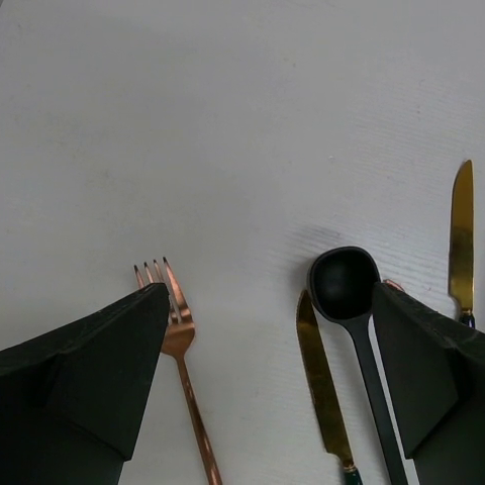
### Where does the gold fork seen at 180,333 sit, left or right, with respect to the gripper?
left

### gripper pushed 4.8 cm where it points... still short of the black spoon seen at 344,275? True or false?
true

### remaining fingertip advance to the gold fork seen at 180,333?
3.3 cm

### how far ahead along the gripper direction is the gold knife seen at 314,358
2.6 cm

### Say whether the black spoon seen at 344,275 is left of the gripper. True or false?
false

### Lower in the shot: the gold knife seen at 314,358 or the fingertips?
the gold knife seen at 314,358

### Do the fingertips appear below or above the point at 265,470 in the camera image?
above

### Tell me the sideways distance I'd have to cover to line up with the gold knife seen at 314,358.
2.7 cm to the right

